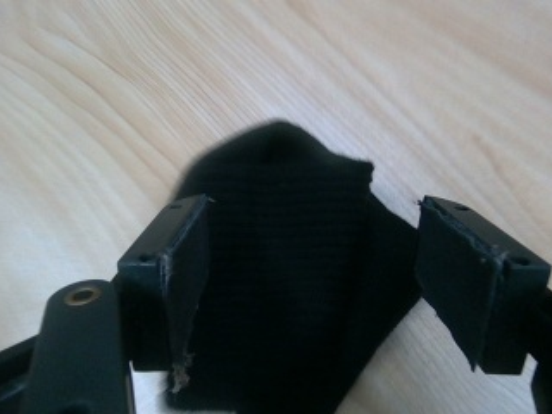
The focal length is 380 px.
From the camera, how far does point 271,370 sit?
96 mm

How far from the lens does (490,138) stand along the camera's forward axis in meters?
0.153

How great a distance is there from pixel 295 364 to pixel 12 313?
0.106 metres

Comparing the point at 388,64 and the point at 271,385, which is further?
the point at 388,64

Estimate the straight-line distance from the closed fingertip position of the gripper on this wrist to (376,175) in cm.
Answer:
5.1

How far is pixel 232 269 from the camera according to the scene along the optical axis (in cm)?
10.2

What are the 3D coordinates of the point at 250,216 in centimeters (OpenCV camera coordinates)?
(-0.7, 0.3, 10.7)

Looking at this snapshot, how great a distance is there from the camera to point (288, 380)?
0.312 feet

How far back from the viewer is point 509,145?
0.151m

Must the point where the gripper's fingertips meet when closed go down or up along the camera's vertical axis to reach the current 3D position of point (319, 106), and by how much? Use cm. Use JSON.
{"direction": "up", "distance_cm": 5.0}

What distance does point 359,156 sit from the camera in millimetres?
152

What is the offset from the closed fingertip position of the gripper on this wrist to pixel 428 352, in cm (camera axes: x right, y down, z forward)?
(4.1, 4.1, 0.9)

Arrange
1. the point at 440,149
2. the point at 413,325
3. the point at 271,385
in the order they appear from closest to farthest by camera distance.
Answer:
the point at 271,385 → the point at 413,325 → the point at 440,149

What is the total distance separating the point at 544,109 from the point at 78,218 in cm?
19.7

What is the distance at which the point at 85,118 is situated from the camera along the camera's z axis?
0.167 metres

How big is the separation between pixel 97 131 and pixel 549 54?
0.206 metres

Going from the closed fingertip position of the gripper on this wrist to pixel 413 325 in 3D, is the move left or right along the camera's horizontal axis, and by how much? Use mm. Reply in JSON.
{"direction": "right", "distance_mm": 37}

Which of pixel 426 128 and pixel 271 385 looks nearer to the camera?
pixel 271 385

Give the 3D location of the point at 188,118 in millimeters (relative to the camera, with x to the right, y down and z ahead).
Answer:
(-38, -39, 164)

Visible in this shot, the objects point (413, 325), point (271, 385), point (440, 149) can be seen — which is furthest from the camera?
point (440, 149)

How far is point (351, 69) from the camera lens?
6.71 inches

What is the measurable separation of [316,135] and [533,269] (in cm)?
10.5

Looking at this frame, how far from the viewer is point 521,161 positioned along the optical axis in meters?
0.148

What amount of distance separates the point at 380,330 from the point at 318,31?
14.1 cm

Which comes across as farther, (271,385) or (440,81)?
(440,81)

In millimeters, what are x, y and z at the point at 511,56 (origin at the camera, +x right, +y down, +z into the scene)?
(107, -69, 169)

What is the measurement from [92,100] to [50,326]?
139mm
